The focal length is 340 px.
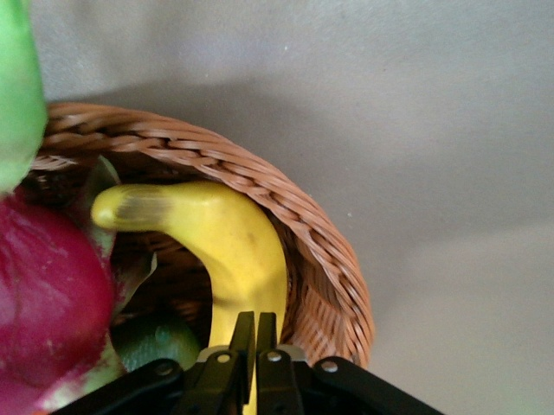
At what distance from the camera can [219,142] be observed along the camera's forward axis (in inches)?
5.02

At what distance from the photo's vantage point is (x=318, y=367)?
0.111 m

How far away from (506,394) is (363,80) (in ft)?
0.962

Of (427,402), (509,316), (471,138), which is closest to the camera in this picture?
(471,138)

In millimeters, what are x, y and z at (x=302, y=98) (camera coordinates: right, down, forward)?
(13, -60, 181)

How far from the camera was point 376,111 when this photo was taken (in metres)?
0.184

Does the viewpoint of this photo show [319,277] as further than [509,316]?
No

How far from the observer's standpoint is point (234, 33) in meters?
0.167

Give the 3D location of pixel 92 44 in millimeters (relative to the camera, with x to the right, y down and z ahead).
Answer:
(-95, -83, 168)

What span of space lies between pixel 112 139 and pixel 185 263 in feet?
0.332

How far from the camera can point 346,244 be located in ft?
0.477

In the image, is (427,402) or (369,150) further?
(427,402)

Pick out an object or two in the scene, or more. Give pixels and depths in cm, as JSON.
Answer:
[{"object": "magenta dragon fruit", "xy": [43, 294], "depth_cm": 12.2}, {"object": "yellow banana", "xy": [228, 242], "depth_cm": 14.4}, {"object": "woven basket", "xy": [321, 251], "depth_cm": 14.4}]

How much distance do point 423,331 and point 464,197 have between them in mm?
111

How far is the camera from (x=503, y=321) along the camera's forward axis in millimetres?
249

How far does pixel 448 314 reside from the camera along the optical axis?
0.246m

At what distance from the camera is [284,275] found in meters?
0.171

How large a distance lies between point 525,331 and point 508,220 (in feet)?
0.340
